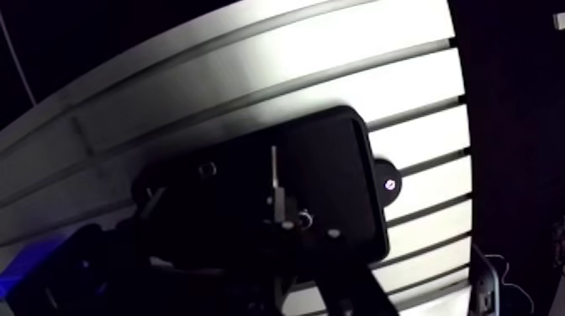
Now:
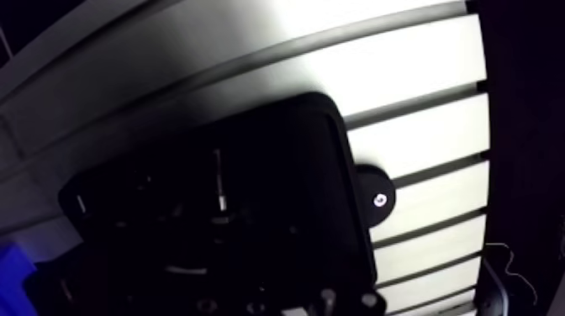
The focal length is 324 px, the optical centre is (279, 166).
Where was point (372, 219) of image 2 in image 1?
[385, 200]
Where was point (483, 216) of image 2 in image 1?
[470, 201]
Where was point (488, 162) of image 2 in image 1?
[470, 157]
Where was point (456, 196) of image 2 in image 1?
[447, 183]
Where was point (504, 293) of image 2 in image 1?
[494, 273]
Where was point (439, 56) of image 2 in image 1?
[430, 79]
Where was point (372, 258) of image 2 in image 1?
[386, 234]
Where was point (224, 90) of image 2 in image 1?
[279, 103]
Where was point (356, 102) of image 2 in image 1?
[372, 112]
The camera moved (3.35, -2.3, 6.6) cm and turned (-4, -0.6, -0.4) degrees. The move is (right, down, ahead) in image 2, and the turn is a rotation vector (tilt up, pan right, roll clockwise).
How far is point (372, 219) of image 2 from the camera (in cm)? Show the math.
In image 1: (385, 200)
Lens distortion: small
With the camera's turn undone = (385, 200) rotated by (4, 0.6, 0.4) degrees = (388, 178)
Shift in y = 178 - 219 = -41 px
Pixels from centre = 178 - 166 = 12 px
Depth = (focal length * move down - pixels from centre * move ahead) / shift = (324 * (-2.3) - 12 * 6.6) / (-41) = (-745.2 - 79.2) / (-41) = -824.4 / (-41) = 20.1 cm
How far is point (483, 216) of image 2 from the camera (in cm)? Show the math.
In image 1: (470, 201)
Lens distortion: too large to triangulate
Estimated depth ≈ 21.3 cm
